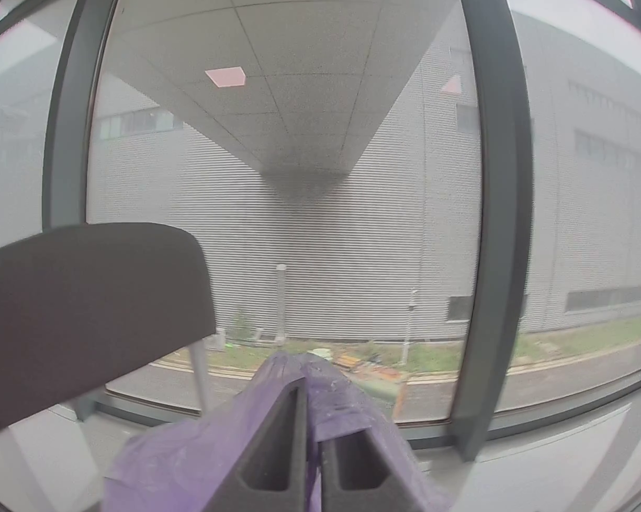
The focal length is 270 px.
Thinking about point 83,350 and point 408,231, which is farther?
point 408,231

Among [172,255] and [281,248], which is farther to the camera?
[281,248]

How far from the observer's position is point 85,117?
670mm

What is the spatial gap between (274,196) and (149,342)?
54.2 centimetres

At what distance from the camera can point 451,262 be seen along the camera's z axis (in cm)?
78.3

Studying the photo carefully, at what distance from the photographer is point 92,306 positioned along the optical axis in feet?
0.849

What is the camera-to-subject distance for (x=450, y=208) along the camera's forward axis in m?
0.761

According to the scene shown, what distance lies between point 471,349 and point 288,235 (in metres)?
0.685

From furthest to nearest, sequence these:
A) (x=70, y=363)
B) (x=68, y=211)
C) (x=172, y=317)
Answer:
(x=68, y=211) > (x=172, y=317) > (x=70, y=363)

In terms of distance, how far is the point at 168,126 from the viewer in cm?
72.3

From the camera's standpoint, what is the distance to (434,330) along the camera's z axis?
813 mm

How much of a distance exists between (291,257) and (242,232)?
0.162 m

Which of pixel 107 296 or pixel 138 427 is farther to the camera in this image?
pixel 138 427

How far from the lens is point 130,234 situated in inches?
12.45

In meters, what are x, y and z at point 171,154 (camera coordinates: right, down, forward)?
(-0.460, -0.313, 0.733)

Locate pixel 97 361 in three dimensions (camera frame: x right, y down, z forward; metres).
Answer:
(-0.269, 0.132, 0.257)

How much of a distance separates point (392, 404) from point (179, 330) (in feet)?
2.528

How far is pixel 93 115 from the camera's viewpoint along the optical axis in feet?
2.297

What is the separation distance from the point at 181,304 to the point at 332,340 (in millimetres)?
535

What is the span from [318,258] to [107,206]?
2.408ft

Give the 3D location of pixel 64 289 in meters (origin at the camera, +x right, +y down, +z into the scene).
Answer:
(-0.287, 0.041, 0.229)

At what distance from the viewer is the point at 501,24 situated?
1.789ft

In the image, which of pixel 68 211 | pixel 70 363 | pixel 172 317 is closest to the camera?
pixel 70 363
